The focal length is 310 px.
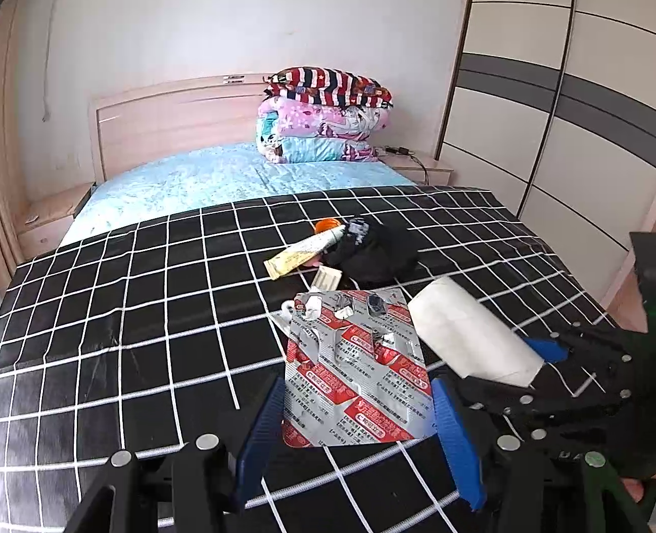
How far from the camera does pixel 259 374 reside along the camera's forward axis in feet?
0.749

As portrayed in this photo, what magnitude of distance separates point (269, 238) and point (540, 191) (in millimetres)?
1831

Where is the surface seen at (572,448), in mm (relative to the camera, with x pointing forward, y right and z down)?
(91, 113, 82)

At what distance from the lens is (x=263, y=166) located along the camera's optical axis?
144.4 cm

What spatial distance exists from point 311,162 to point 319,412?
5.107ft

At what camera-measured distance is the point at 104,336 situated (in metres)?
0.235

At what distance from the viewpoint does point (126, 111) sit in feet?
4.462

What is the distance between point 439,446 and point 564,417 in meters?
0.099

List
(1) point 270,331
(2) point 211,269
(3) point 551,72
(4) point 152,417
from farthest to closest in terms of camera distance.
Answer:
(3) point 551,72, (2) point 211,269, (1) point 270,331, (4) point 152,417

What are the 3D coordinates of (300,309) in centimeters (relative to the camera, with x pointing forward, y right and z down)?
(15.2, -1.4, 2.1)

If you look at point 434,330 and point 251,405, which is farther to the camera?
point 434,330

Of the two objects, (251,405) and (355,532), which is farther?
(355,532)

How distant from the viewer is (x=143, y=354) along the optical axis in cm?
22.7

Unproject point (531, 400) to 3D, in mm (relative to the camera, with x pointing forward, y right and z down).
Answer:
(129, 109, 70)

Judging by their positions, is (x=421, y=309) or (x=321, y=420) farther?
(x=421, y=309)

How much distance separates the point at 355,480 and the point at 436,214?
16.74 inches

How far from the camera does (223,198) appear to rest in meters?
1.112

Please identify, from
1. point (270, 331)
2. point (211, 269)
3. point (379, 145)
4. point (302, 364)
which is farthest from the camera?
point (379, 145)

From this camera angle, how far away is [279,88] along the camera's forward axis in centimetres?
132.2

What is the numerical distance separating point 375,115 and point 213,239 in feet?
4.807

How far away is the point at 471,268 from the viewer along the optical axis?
0.374 meters

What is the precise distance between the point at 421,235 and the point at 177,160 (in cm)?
161.9

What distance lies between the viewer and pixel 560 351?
16.8 cm
